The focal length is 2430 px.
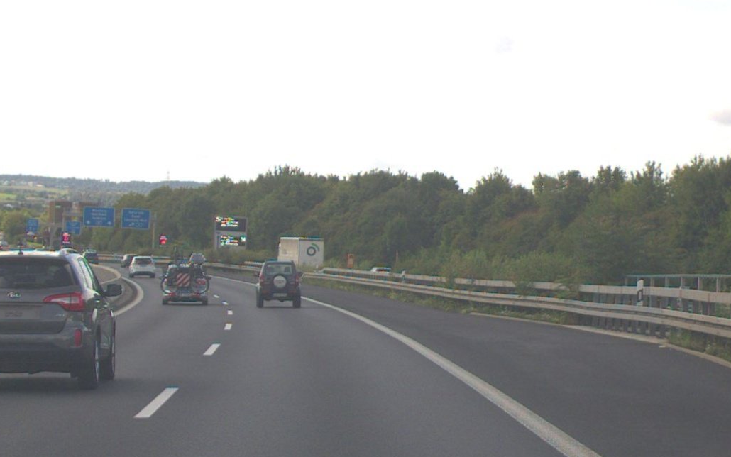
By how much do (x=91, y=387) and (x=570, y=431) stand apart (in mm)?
7970

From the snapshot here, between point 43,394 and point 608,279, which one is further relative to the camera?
point 608,279

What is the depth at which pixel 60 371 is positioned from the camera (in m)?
28.5

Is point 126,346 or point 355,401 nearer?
point 355,401

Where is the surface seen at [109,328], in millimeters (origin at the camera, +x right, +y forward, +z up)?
(-3034, 28812, -1186)

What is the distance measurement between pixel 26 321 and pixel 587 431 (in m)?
8.03

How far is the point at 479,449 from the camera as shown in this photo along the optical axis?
19959 millimetres

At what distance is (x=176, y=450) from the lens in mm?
19617

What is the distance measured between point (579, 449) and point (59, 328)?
365 inches

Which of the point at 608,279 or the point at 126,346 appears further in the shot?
the point at 608,279

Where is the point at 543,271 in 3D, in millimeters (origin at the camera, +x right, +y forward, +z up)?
(5218, 70998, -1249)

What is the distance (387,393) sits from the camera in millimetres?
28365

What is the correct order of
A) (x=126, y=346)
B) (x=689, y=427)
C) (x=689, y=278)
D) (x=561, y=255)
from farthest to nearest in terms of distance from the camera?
(x=561, y=255) → (x=689, y=278) → (x=126, y=346) → (x=689, y=427)

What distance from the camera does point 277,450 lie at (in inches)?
782

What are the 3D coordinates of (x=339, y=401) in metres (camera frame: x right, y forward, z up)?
(-0.28, 26.66, -1.89)

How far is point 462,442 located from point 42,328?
824cm

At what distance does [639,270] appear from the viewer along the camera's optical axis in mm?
63511

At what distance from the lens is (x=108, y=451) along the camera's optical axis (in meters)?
19.5

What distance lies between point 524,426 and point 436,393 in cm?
539

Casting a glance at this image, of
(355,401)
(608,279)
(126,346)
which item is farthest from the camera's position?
(608,279)

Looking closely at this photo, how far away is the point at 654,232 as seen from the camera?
208ft

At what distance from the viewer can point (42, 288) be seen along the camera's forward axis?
2772 cm

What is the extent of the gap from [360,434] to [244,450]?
209 cm
